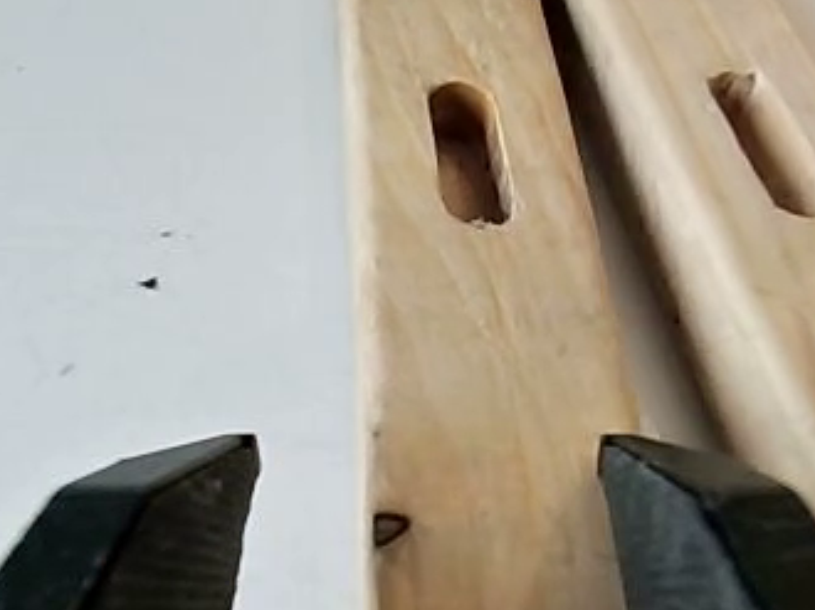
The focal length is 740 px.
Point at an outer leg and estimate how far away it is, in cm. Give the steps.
Location: (463, 327)
Edge pixels: (360, 376), (632, 366)
Size in the image = √((632 − 360)² + (376 − 366)²) = 272 px
Physical size ≈ 3.8 cm
Distance from the camera = focal length × physical size / size in the image = 740 × 3.8 / 272 = 10.3 cm
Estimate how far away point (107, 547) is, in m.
0.06
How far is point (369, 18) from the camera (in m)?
0.13
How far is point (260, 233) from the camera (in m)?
0.14
